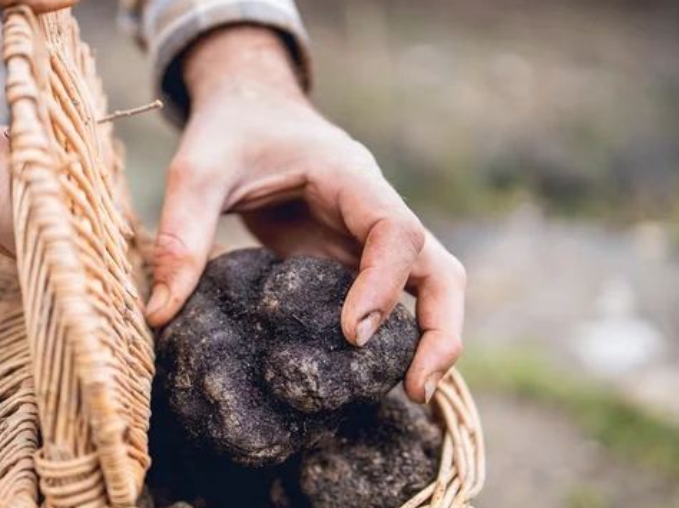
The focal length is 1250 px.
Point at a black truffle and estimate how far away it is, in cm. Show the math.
Location: (272, 355)
Opposite edges: (161, 375), (416, 329)
Apparent size = sqrt((416 - 161)^2 + (375 - 329)^2) = 259 px
Real size ≈ 9.0 cm
Depth = focal length * real size / apparent size = 1250 * 9.0 / 259 = 43.4 cm
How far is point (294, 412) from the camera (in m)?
0.429
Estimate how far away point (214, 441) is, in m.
0.428
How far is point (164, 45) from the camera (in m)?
0.562
